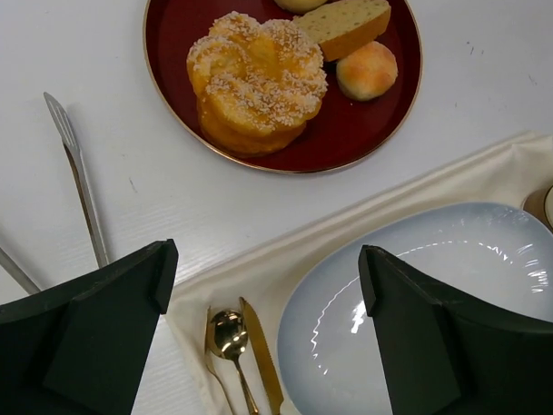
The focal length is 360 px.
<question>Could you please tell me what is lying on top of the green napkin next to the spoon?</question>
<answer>The napkin is actually cream-coloured, and a gold knife lies on it beside the spoon.</answer>
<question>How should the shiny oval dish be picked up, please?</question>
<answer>Gently, by its rim, keeping it level.</answer>
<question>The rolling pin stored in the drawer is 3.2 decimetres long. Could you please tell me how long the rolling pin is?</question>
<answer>3.2 decimetres</answer>
<question>Depth to the round dark-red plate at [171, 46], please.</question>
<answer>381 mm</answer>
<question>How far away from the viewer does pixel [309, 156] sit?</question>
<answer>377 mm</answer>
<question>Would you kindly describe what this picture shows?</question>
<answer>A gripper is held above a white table set with baked goods on a plate, a pale dish, a cloth and some cutlery.</answer>
<question>If I'm looking through this camera, how far away is pixel [461, 273]?</question>
<answer>365 mm</answer>
<question>Camera distance of the bread at [257, 83]?</question>
<answer>313 mm</answer>
